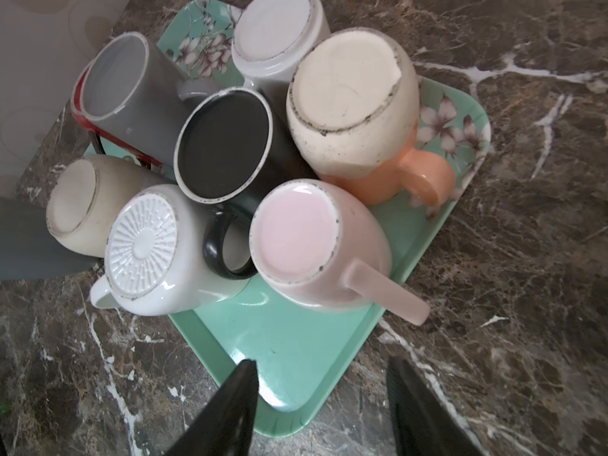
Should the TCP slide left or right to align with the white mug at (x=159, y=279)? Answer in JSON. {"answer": "left"}
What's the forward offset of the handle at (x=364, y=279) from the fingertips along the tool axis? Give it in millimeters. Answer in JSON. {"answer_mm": 43}
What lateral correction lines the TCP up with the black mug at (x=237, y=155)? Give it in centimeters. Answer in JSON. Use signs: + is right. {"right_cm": -5.3}
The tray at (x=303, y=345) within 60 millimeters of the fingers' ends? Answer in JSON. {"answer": false}
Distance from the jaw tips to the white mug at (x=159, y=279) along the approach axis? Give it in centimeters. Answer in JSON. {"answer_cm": 7.8}
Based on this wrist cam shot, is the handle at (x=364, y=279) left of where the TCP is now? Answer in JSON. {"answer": false}
